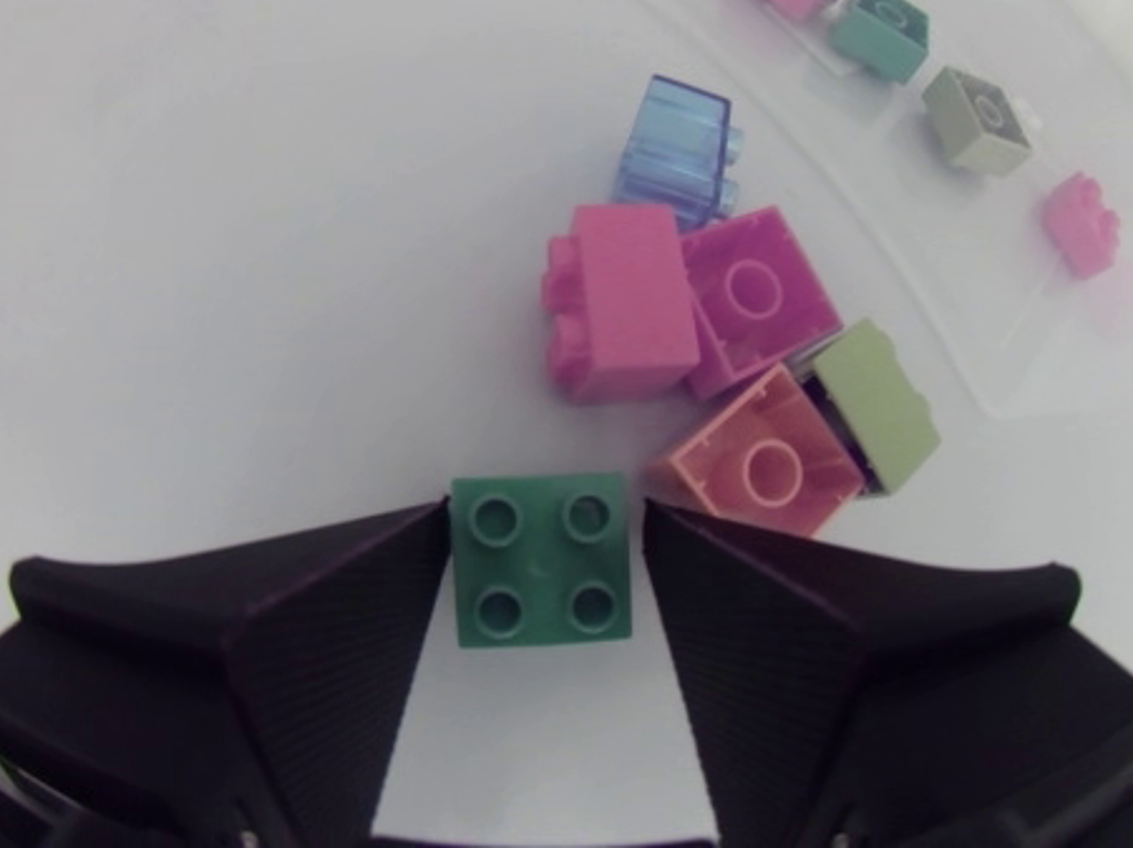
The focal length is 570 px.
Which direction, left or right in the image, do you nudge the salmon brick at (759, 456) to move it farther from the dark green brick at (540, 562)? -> right
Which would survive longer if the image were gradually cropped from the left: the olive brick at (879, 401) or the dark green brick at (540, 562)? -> the olive brick
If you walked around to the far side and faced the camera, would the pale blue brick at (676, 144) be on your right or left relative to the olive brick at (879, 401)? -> right
